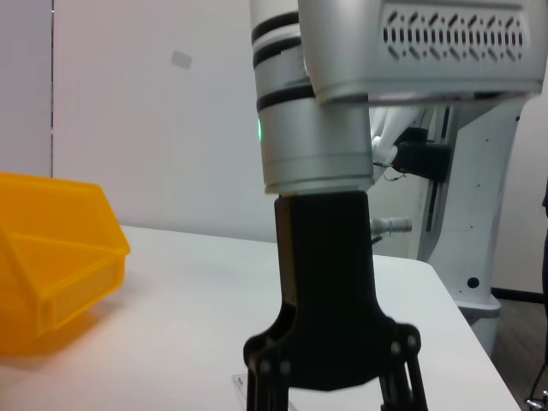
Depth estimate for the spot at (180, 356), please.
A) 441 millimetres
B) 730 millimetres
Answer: A
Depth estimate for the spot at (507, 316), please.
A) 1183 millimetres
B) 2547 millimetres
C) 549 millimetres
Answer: B
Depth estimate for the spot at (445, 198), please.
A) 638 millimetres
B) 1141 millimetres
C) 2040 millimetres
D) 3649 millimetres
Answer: C
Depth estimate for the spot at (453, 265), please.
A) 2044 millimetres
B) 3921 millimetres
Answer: A
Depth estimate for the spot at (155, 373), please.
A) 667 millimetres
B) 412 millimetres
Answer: B
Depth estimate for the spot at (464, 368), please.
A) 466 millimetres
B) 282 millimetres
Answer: A
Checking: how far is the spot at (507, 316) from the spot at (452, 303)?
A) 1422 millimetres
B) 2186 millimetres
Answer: B
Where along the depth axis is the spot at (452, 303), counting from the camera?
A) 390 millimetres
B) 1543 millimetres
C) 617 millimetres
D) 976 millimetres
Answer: C
